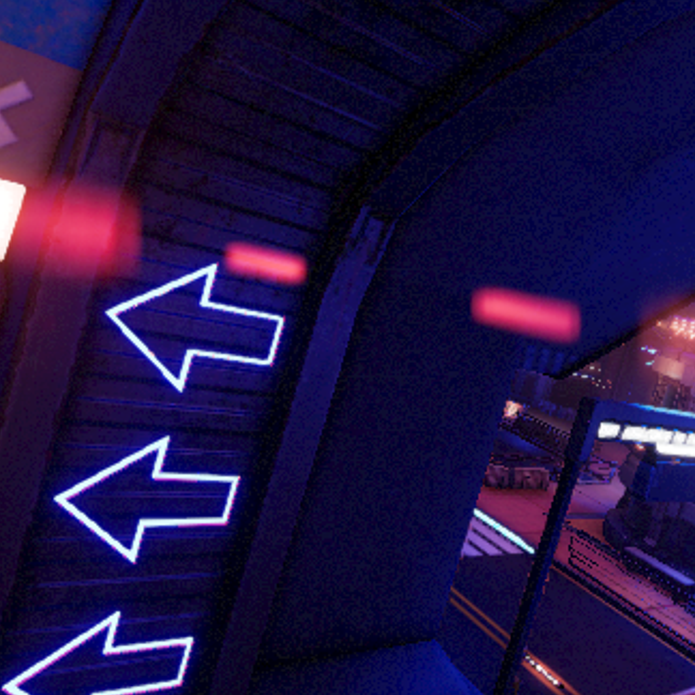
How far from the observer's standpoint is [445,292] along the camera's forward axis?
22.0 feet

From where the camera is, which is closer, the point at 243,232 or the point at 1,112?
the point at 1,112

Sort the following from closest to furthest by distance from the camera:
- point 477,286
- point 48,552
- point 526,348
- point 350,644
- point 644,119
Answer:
point 48,552
point 644,119
point 477,286
point 350,644
point 526,348

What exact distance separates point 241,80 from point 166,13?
85cm

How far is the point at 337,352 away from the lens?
19.2 ft

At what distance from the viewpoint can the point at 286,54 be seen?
14.2ft

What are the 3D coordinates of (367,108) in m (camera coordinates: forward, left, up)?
(4.85, -0.15, 1.76)

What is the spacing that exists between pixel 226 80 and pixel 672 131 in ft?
13.1

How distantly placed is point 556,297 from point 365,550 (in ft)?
17.0

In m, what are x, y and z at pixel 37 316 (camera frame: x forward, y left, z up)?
(4.50, 1.98, 0.22)

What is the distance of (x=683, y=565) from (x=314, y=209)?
81.7ft

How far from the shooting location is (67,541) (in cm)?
531

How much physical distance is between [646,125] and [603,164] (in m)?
0.51

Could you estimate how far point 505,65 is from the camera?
168 inches

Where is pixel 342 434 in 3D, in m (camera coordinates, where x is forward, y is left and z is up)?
(6.51, 0.04, -0.78)

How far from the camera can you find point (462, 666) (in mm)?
16693

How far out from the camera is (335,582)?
6995 mm

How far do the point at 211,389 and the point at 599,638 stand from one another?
18332mm

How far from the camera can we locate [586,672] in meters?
17.9

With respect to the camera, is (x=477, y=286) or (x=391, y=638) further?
(x=391, y=638)

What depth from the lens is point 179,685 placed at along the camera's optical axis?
6231 mm

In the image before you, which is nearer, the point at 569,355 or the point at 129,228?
the point at 129,228

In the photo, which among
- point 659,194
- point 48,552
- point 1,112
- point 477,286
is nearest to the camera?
point 1,112
